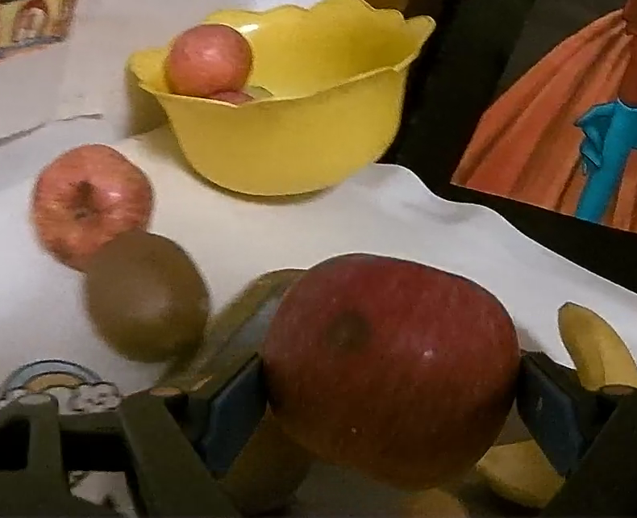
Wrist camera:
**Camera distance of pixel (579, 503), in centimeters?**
Close to 6.7 centimeters.

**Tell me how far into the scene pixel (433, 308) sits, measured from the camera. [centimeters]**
Maybe 13.0 centimeters.

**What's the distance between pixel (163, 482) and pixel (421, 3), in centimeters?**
I'd say 60.3 centimeters.

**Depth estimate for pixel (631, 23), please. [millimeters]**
It's about 753 millimeters away.

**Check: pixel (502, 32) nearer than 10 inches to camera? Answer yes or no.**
No

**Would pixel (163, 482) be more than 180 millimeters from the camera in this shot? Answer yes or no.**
No

